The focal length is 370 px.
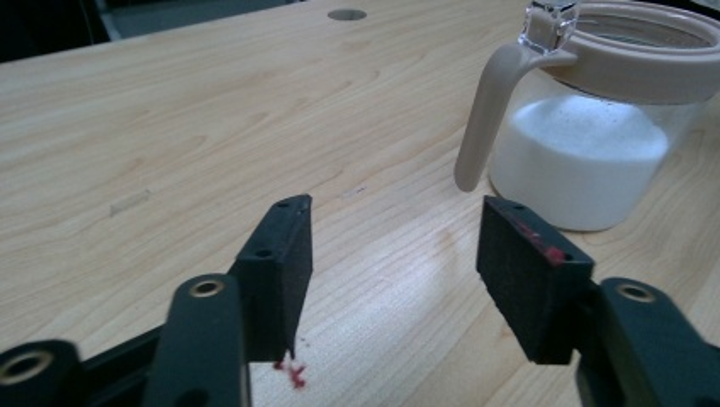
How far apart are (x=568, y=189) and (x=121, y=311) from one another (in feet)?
0.693

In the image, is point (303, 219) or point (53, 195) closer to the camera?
point (303, 219)

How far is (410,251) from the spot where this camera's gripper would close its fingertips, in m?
0.073

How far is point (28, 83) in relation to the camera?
0.310 meters

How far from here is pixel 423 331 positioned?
0.152 metres

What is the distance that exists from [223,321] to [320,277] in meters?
0.112

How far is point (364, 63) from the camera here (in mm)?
350

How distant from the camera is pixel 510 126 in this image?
19.0 centimetres

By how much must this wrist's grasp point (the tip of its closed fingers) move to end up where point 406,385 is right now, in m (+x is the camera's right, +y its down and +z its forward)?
(0.008, 0.060, 0.023)

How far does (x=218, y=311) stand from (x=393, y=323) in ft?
0.342

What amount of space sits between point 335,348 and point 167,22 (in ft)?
5.320

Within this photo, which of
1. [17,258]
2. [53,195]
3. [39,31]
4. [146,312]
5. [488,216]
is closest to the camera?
[488,216]

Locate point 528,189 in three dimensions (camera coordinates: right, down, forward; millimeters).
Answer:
(87, -8, 191)

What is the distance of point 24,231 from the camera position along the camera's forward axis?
0.622ft

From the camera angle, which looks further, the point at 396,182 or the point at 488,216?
the point at 396,182

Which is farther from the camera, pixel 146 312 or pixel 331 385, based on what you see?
pixel 146 312

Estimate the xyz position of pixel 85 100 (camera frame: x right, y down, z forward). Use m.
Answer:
(-0.218, -0.082, 0.291)

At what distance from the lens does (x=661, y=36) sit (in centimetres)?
17.4

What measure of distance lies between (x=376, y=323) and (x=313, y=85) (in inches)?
8.86

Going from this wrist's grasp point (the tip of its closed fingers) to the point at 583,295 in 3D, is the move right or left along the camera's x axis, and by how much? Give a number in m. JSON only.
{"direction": "right", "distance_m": 0.029}

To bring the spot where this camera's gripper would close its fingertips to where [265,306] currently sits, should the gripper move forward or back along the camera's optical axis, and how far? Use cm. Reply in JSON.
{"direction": "back", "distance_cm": 4.0}

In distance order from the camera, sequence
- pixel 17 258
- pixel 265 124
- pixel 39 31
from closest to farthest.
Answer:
1. pixel 17 258
2. pixel 265 124
3. pixel 39 31

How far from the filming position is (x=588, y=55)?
13.9 cm

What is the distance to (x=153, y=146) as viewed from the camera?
24.6 centimetres

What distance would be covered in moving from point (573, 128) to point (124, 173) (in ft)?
0.820

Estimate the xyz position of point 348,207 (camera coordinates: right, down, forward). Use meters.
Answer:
(-0.006, 0.002, 0.206)

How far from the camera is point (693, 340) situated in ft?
0.168
